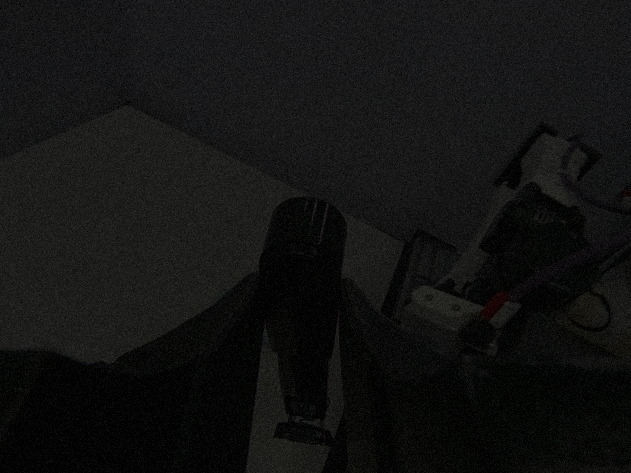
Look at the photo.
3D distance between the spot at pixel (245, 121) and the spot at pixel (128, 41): 30.0 centimetres
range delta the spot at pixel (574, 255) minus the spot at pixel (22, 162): -41.0 centimetres
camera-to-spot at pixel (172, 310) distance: 55.5 centimetres
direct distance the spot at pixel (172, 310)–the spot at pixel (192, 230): 16.9 centimetres
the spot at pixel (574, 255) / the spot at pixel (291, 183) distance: 68.3 centimetres
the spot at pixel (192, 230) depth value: 67.4 centimetres
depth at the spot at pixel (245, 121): 83.8 centimetres
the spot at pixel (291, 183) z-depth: 88.9 centimetres
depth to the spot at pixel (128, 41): 82.2 centimetres
